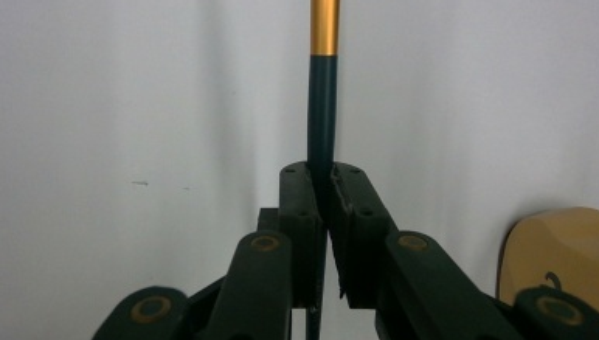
Q: Along the optical axis, what's the offset from the thin dark pen seen at (322, 117) to pixel (38, 170)?
A: The offset in depth of pixel (38, 170) relative to the thin dark pen seen at (322, 117) is 52mm.
Q: Can you measure the thin dark pen seen at (322, 117) to pixel (585, 157)?
A: The Euclidean distance from the thin dark pen seen at (322, 117) to pixel (585, 157) measures 187mm.
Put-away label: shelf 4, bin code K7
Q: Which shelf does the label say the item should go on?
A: shelf 4
Q: From the camera's point of view, is pixel (585, 157) more than 100mm away? (yes/no)
A: yes
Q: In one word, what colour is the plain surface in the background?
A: White
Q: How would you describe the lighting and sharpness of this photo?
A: The lighting is soft and a little dim, and the picture is slightly soft in detail.
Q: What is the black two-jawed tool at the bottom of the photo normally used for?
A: gripping and holding objects
